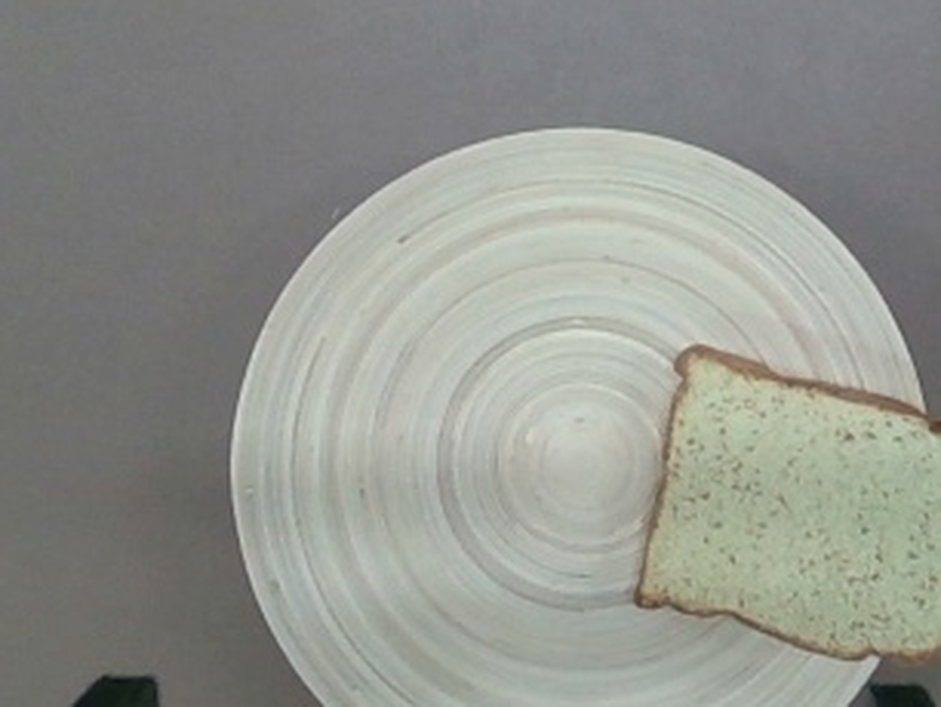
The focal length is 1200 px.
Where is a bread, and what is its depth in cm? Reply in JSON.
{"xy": [825, 517], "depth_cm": 49.4}
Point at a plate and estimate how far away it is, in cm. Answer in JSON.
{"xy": [456, 388], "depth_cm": 53.4}
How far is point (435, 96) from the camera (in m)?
0.540
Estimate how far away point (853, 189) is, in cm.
53.7
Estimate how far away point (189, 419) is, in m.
0.549
